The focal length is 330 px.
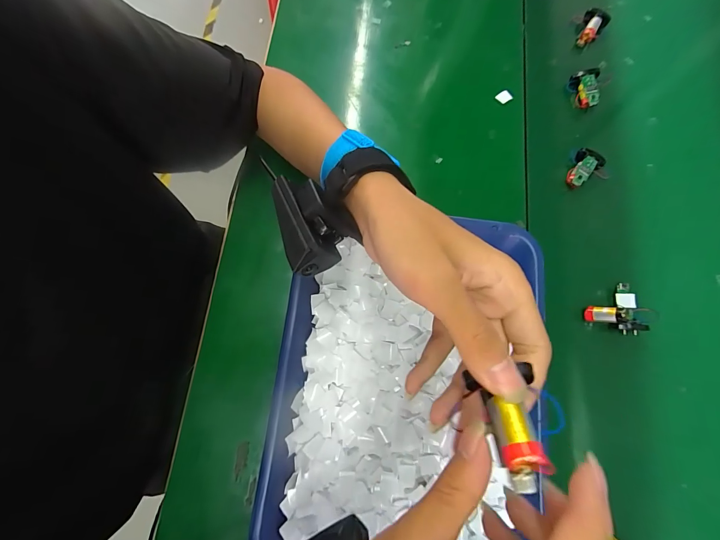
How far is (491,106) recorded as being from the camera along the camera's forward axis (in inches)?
17.05

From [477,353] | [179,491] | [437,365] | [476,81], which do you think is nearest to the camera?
[477,353]

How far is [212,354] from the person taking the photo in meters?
0.352

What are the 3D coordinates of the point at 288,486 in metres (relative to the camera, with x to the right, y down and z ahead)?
(-0.065, 0.195, 0.298)

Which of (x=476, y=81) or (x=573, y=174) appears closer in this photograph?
(x=573, y=174)

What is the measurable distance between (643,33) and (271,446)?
0.711 meters

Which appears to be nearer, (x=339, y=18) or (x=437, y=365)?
(x=437, y=365)

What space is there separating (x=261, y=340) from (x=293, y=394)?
77 mm

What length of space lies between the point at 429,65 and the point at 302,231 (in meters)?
0.364

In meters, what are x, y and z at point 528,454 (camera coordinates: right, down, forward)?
(0.068, 0.074, 0.133)

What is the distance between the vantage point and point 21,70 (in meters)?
0.157

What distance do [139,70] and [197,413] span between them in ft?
0.956

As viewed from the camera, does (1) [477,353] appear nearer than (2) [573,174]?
Yes

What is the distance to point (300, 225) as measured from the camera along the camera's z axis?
211 millimetres

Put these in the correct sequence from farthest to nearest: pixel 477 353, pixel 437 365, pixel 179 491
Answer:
pixel 179 491 → pixel 437 365 → pixel 477 353

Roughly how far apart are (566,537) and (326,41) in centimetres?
52.6

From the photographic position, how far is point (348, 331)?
1.093ft

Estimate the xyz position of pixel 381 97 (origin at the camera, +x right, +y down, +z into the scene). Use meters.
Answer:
(0.027, -0.221, 0.426)

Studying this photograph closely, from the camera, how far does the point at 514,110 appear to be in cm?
42.9

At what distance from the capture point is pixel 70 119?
0.597 ft

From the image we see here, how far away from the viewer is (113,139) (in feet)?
0.694

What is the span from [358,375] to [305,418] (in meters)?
0.062

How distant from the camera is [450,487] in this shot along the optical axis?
0.474 feet
